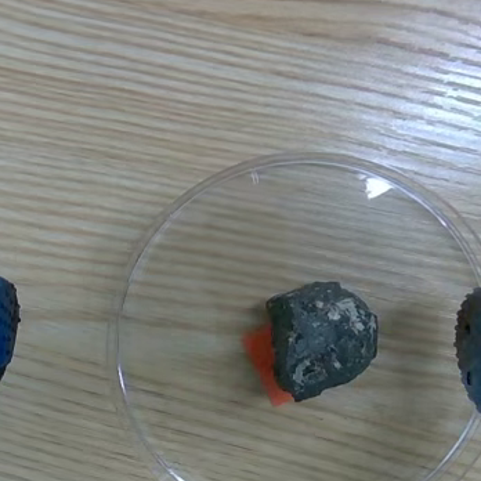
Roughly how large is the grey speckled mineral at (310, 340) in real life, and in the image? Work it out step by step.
True size ≈ 2.3 cm
Endpoints: (274, 353), (376, 317)
Size in pixels = √((376 − 274)² + (353 − 317)²) = 108 px
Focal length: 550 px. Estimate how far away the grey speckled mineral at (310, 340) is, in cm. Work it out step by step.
Distance = focal length × true size / size in pixels = 550 × 2.3 / 108 = 11.7 cm
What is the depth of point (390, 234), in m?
0.130
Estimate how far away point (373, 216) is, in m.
0.130
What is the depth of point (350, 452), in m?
0.135
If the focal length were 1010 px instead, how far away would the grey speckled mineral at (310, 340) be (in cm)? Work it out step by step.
Distance = focal length × true size / size in pixels = 1010 × 2.3 / 108 = 21.5 cm
